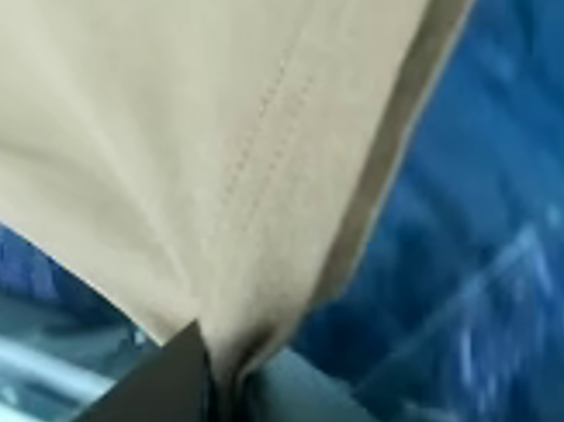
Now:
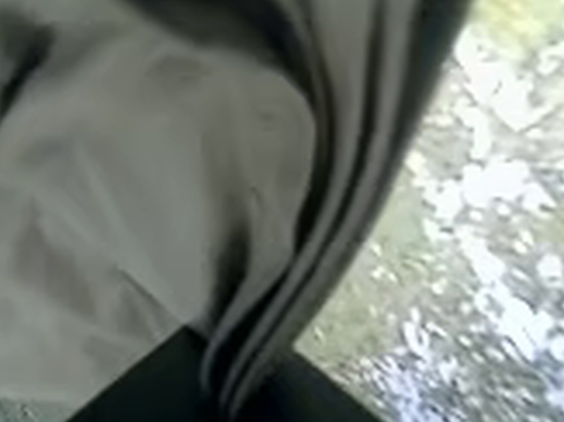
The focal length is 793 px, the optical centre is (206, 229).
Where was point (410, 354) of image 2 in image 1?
out of view
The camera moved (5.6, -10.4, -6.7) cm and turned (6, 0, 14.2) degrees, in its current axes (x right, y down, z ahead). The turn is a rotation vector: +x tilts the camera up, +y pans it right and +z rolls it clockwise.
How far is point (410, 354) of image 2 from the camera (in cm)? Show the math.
Match in image 1: out of view, so can't triangulate
Depth ≈ 27.4 cm
